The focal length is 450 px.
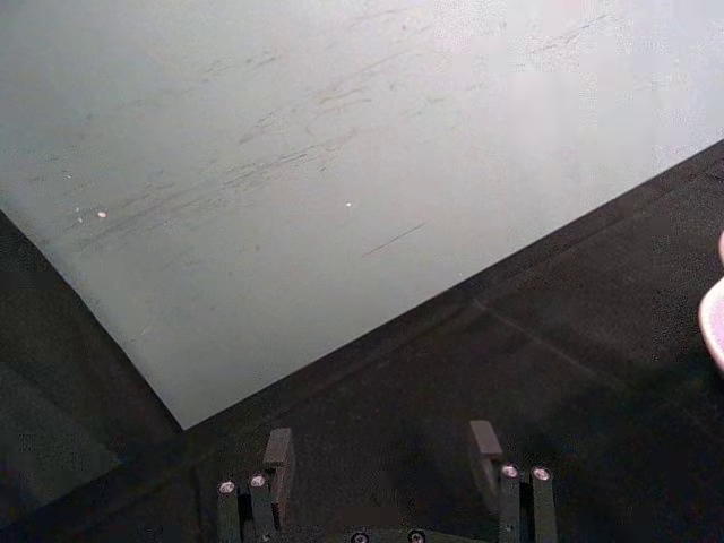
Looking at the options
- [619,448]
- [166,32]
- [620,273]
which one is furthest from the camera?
[166,32]

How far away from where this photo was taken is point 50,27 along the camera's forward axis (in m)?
0.529

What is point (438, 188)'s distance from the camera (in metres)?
0.764

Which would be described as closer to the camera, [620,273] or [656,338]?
[656,338]

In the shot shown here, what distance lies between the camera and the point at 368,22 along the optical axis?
64.6 cm

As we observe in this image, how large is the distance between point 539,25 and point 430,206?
34.9cm

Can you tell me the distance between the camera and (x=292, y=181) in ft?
2.226

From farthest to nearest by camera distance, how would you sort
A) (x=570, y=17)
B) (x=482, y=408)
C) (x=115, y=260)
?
(x=570, y=17), (x=115, y=260), (x=482, y=408)

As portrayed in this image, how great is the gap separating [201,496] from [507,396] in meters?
0.243

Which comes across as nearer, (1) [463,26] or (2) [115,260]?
(2) [115,260]

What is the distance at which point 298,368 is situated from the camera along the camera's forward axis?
0.779 metres

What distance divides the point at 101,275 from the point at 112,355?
0.115 meters

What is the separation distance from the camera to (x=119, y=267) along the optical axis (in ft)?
2.086

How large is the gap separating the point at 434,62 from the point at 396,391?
0.546 meters

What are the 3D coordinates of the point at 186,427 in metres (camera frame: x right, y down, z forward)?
(-0.297, 0.272, 0.742)

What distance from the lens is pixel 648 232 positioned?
0.416m

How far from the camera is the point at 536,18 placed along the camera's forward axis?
733mm

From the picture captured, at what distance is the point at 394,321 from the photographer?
0.439 meters

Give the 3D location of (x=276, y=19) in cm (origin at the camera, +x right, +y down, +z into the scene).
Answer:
(-11.9, -33.5, 60.5)

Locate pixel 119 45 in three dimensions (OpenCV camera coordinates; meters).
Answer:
(-0.308, -0.276, 0.556)

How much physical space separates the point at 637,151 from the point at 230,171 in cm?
79.3

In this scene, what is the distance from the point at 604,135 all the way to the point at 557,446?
762 millimetres
